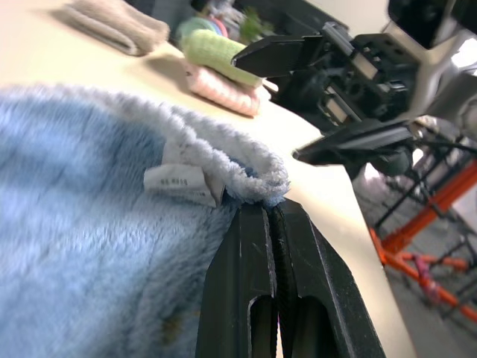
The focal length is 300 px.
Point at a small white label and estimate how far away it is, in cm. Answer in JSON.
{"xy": [182, 180], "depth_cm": 10.0}
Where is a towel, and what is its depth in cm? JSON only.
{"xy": [105, 259], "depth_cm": 9.2}
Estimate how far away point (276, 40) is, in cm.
19.2
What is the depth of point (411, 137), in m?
0.17
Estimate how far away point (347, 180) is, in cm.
49.2
